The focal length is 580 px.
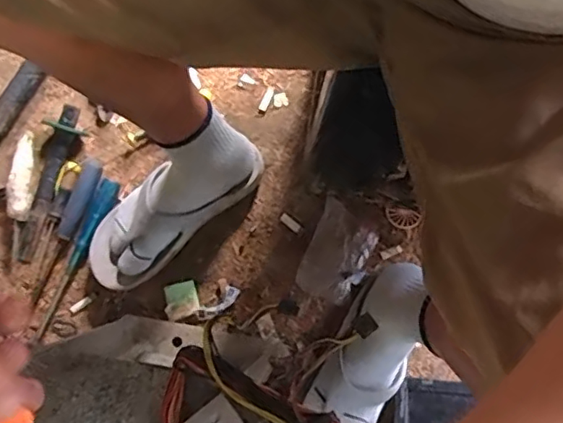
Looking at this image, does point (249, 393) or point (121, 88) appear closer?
point (249, 393)

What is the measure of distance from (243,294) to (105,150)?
0.298m

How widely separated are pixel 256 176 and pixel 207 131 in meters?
0.140

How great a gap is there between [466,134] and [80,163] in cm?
59.7

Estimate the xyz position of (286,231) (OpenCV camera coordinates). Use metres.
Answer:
(0.006, 0.028, 0.805)

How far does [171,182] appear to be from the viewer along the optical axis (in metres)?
0.740

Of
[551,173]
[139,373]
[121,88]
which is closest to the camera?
[551,173]

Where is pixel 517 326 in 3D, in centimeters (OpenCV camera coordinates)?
(13.5, 6.6, 33.6)

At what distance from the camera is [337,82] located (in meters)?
0.557

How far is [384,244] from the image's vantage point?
80.1 centimetres

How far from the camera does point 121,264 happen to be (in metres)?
0.760

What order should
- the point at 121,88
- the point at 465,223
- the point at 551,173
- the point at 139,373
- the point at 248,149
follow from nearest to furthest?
the point at 551,173
the point at 465,223
the point at 139,373
the point at 121,88
the point at 248,149

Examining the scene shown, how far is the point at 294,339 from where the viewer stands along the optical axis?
2.553 feet

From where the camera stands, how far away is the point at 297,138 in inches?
32.85

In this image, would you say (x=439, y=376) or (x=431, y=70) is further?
(x=439, y=376)

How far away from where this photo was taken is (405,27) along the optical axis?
424 mm

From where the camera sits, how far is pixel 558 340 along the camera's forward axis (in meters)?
0.268

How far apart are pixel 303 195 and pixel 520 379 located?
561 millimetres

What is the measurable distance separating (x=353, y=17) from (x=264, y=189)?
397mm

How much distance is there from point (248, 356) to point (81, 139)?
393mm

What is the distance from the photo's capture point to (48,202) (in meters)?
0.813

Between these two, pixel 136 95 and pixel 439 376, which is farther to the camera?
pixel 439 376

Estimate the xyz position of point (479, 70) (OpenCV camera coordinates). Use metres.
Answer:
(0.134, -0.095, 0.397)
